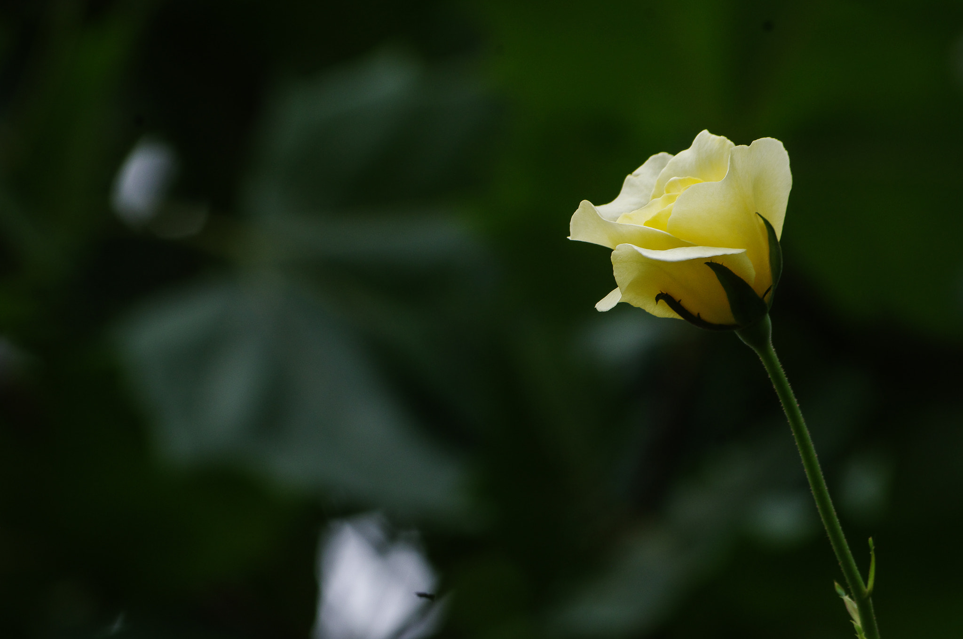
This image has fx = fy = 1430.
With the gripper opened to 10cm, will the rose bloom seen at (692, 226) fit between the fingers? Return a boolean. True
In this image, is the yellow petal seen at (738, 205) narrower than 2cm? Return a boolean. False
